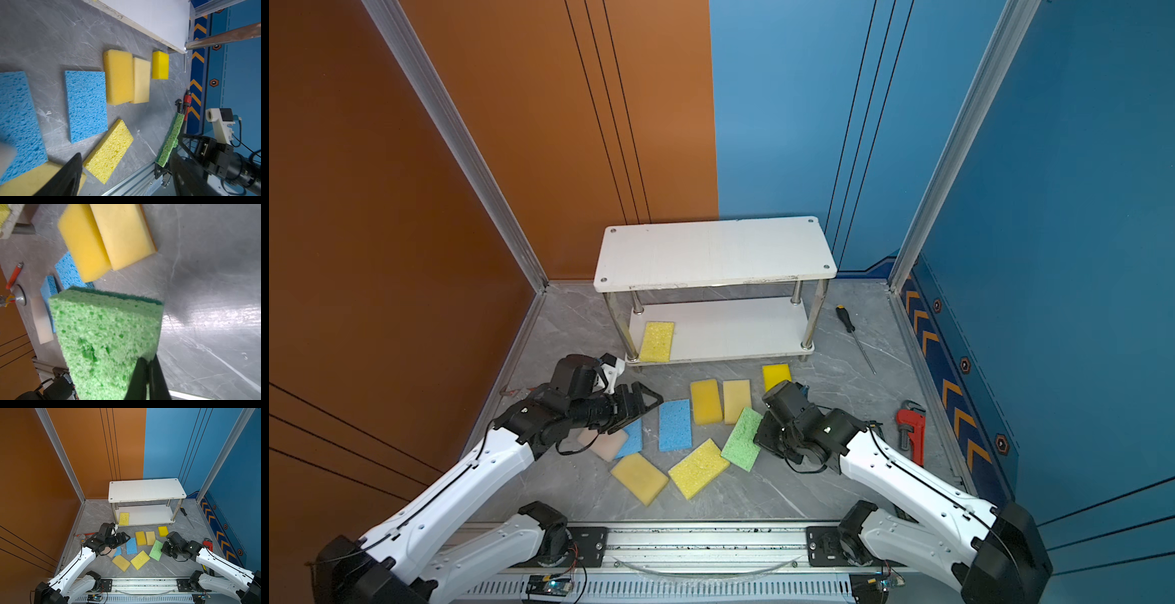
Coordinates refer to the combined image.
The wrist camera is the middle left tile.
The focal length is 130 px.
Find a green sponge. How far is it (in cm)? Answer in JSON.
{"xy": [105, 331], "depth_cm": 8.0}
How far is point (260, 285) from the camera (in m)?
0.13
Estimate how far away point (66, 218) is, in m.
0.22
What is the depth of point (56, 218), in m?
0.27
